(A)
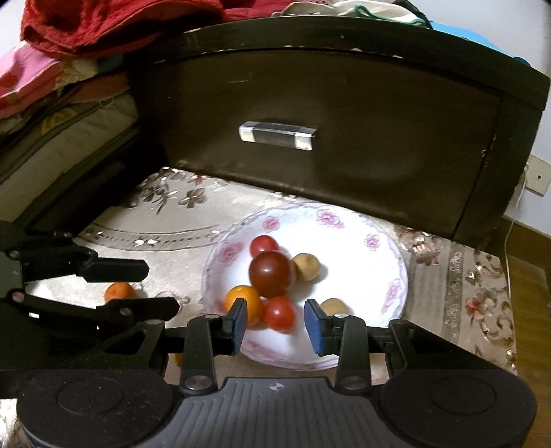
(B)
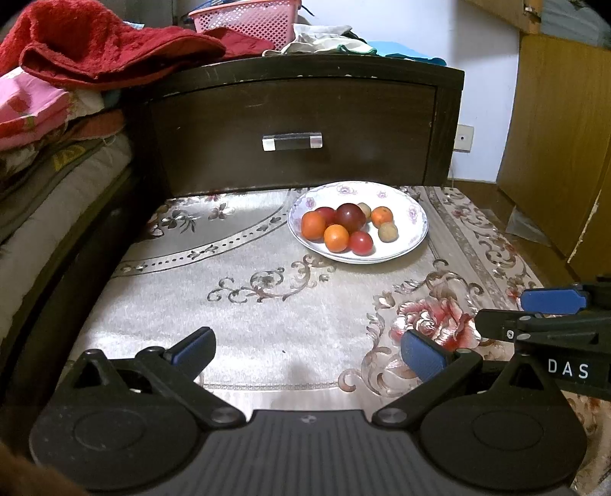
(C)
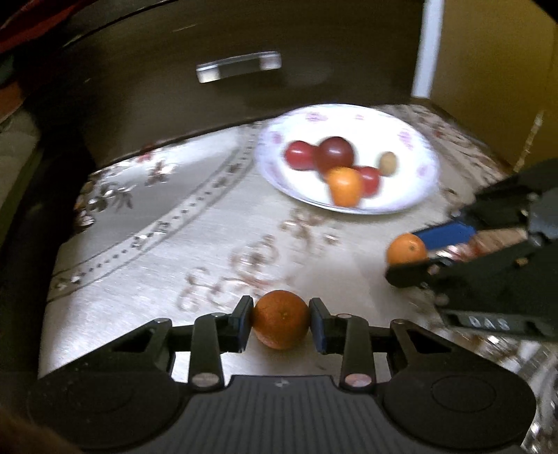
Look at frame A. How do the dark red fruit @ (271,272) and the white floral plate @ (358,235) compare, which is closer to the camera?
the dark red fruit
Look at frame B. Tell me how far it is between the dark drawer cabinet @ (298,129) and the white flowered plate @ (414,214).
213 mm
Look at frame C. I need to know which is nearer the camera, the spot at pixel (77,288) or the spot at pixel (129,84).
the spot at pixel (77,288)
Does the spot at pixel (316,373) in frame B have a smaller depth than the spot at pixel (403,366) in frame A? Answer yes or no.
no
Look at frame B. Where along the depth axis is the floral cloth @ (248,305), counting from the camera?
298 mm
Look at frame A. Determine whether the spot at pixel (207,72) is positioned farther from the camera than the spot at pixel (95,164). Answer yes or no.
no
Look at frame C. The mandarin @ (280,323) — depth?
133 mm
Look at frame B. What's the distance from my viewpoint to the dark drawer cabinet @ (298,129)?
398 mm
